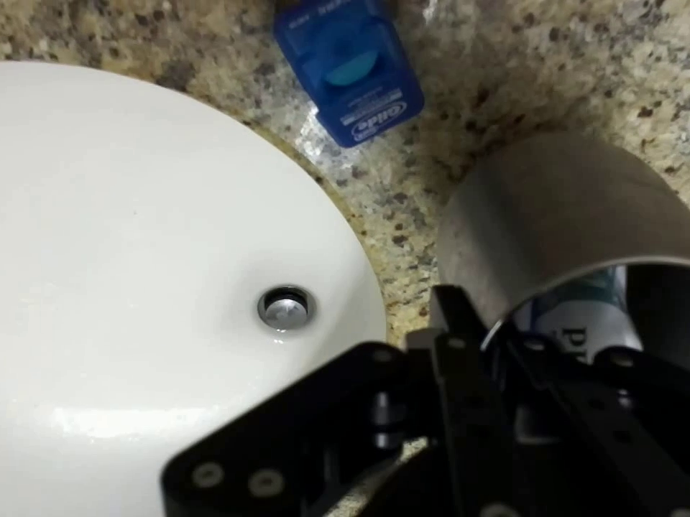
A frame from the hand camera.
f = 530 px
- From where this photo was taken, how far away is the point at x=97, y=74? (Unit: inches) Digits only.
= 8.4
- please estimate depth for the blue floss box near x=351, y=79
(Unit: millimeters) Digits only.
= 200
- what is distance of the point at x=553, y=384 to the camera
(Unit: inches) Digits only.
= 4.0
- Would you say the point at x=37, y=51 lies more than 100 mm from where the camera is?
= yep
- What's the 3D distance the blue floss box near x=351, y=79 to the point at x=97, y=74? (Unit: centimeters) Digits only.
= 10.0
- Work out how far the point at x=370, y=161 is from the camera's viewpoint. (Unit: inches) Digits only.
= 9.4
